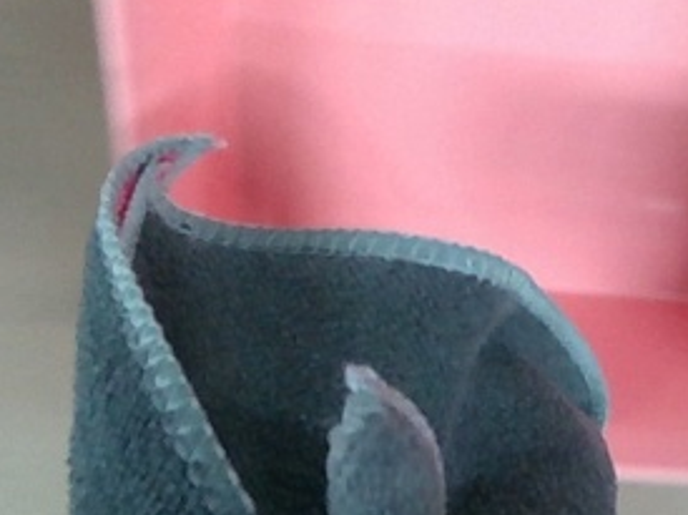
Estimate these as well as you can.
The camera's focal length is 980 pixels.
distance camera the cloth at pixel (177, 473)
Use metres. About 0.161 m.
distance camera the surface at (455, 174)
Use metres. About 0.400 m.
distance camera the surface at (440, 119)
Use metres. About 0.387 m.
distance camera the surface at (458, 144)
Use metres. About 0.392 m.
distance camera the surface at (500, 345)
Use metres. About 0.242 m.
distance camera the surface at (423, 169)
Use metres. About 0.400 m.
